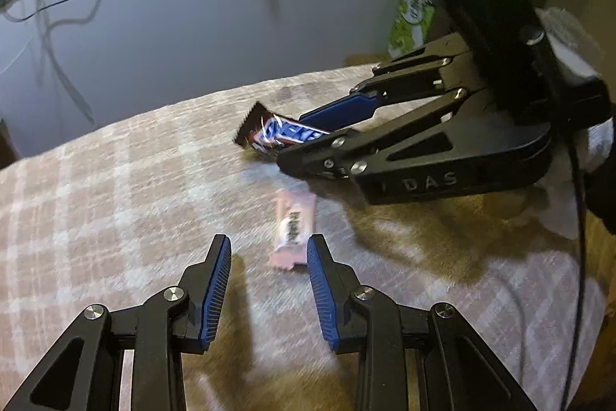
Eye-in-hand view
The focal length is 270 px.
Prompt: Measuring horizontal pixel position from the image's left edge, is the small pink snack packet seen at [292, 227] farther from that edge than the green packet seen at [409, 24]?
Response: No

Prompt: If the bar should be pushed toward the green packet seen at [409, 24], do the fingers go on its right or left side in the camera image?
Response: Left

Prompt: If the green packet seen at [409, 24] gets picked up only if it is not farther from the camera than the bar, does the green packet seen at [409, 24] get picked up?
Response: No

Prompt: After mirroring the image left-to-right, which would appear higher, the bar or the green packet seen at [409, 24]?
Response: The green packet

